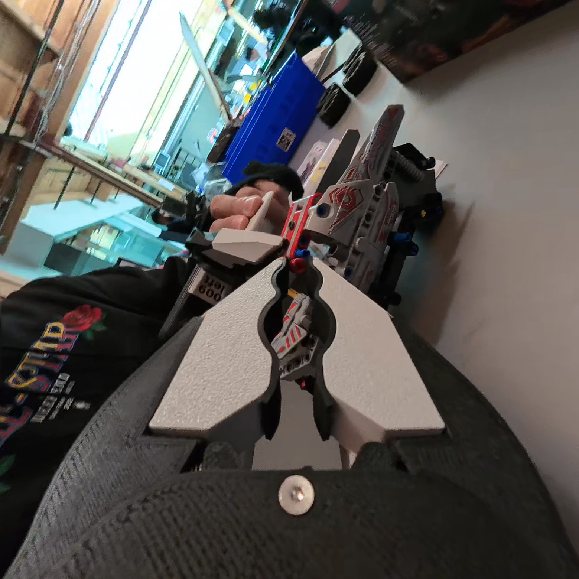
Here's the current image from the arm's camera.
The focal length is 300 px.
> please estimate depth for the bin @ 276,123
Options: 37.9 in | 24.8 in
24.8 in
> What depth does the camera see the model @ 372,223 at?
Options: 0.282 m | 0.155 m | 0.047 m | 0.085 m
0.155 m
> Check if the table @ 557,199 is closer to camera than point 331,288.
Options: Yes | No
No
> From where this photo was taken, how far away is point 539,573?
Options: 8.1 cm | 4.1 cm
4.1 cm
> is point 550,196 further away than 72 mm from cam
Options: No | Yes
Yes
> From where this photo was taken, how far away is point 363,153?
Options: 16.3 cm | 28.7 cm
16.3 cm
